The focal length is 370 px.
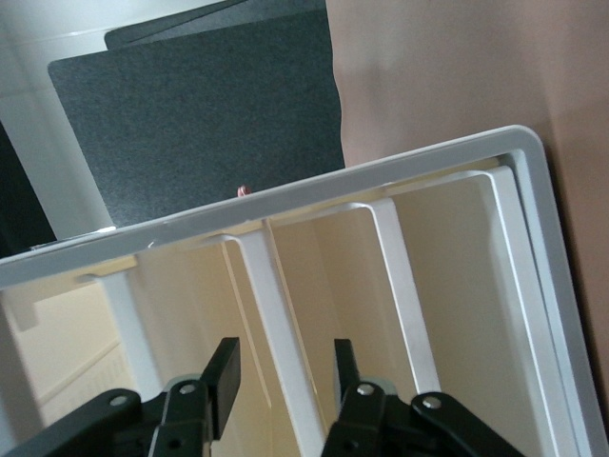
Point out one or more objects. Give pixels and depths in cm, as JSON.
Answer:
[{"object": "white drawer ridge", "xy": [285, 343], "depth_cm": 17.4}]

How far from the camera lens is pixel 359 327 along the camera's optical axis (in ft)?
0.691

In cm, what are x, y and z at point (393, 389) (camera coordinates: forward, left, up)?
(12.7, -3.0, -5.4)

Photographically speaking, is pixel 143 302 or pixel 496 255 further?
pixel 496 255

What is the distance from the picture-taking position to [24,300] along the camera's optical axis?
0.185 meters

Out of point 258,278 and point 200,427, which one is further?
point 258,278

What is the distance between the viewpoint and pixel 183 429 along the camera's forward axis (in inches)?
3.54

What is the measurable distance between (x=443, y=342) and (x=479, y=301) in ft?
0.117

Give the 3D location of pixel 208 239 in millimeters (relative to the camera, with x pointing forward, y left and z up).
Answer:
(167, 45, -3)

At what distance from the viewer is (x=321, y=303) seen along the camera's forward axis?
0.204 meters

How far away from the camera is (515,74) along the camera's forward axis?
199 millimetres

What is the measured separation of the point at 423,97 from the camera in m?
0.303

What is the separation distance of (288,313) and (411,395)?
0.089 m

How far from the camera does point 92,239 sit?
0.527 feet

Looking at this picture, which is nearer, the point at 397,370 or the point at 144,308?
the point at 144,308

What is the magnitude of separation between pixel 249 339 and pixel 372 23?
0.324 m

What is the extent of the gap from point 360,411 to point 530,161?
15.3 centimetres

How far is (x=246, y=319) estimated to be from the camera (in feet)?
0.707
